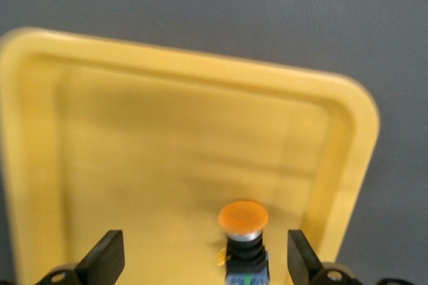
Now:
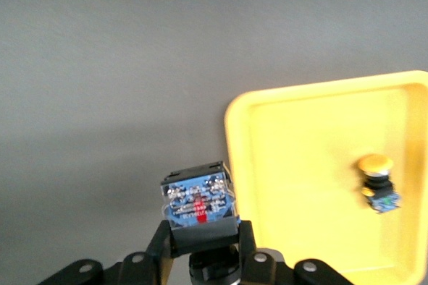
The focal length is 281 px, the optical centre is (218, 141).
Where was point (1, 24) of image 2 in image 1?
out of view
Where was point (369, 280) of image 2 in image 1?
out of view
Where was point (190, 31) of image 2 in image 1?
out of view
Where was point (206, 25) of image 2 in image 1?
out of view
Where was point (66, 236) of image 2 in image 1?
out of view
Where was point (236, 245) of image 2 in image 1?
moved
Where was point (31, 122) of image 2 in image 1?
out of view
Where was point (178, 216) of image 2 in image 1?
out of view
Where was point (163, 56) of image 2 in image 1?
out of view
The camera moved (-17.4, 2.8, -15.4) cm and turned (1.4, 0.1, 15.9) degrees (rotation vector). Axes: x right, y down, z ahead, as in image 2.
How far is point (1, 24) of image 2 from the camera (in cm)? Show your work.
In image 1: out of view, so can't triangulate
Estimated depth ≈ 34.6 cm
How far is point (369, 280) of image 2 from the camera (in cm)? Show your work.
In image 1: out of view, so can't triangulate
Estimated depth ≈ 43.4 cm
